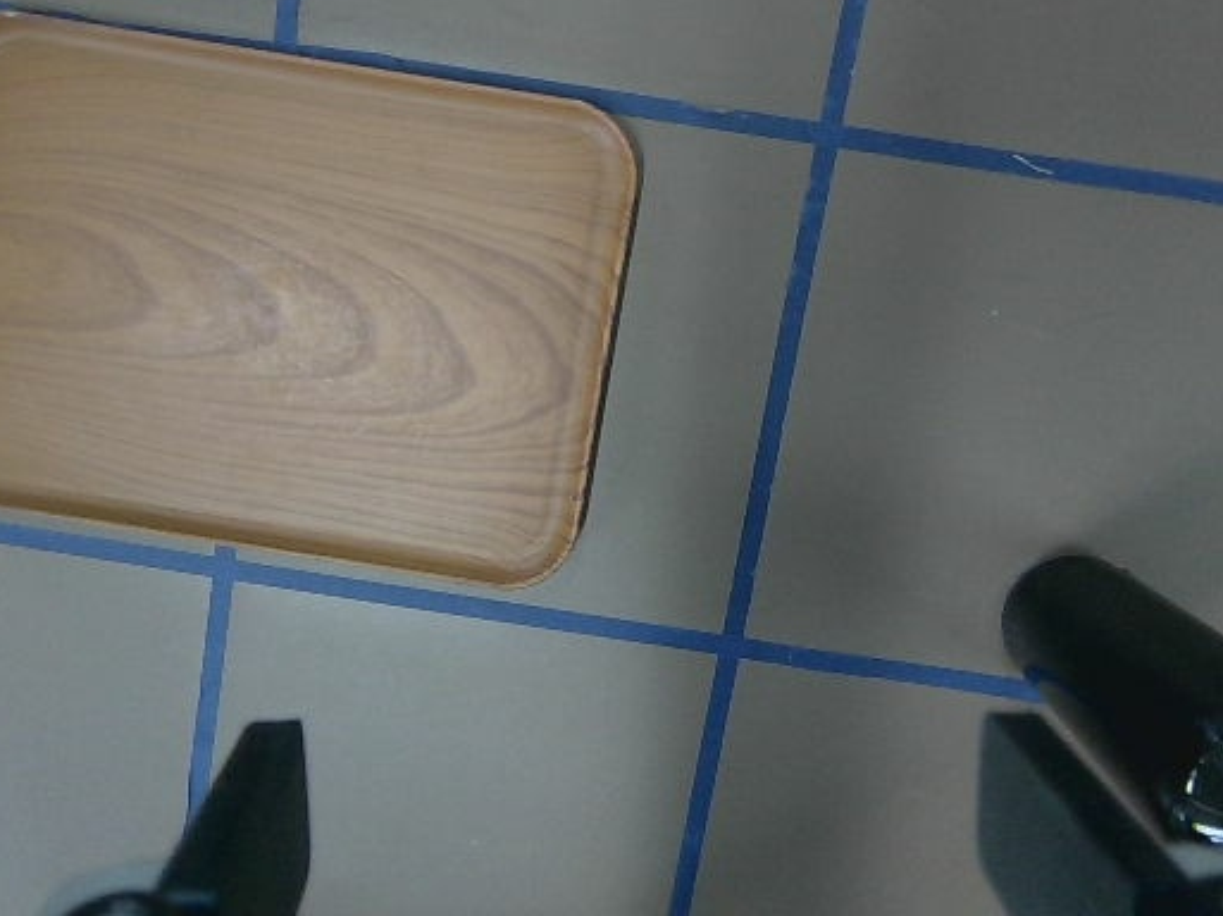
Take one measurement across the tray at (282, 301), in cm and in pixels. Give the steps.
True size ≈ 22.4 cm
Opposite edges: (223, 537), (300, 59)
Size in pixels = √((300 − 223)² + (537 − 59)²) = 484 px
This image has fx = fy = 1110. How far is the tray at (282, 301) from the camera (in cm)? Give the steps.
Distance from the camera = focal length × true size / size in pixels = 1110 × 22.4 / 484 = 51.4 cm
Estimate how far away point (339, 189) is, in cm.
49.7
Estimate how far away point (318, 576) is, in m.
0.525
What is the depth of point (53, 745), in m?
0.543
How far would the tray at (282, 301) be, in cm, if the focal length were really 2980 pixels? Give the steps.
Distance from the camera = focal length × true size / size in pixels = 2980 × 22.4 / 484 = 137.9 cm
